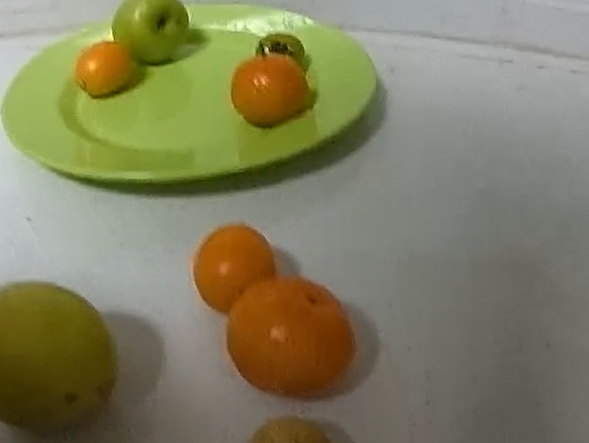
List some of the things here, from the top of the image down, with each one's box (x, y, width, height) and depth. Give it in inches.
- green plate: [2, 5, 375, 179]; 12.7 in
- orange fruit: [74, 40, 64, 58]; 12.8 in
- orange fruit: [230, 53, 80, 74]; 11.8 in
- orange fruit: [192, 223, 84, 90]; 8.6 in
- orange fruit: [227, 277, 129, 120]; 7.4 in

